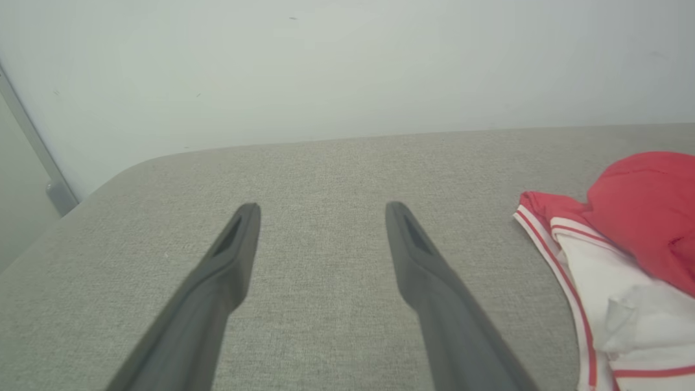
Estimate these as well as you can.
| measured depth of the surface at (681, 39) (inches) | 22 |
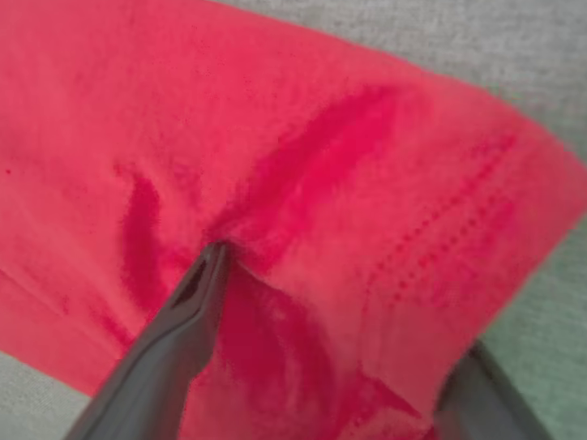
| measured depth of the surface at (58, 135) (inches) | 5 |
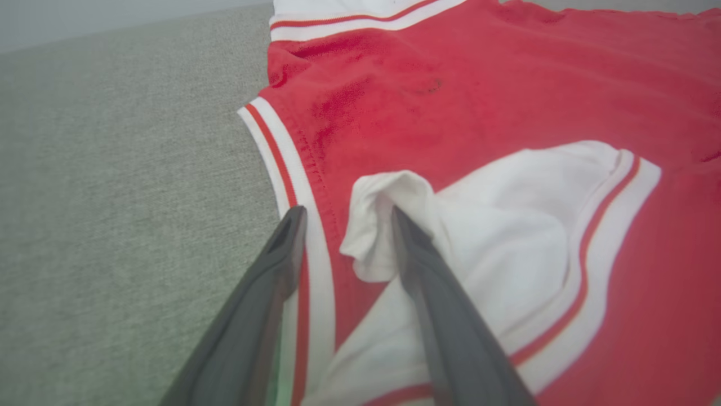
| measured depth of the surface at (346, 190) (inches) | 5 |
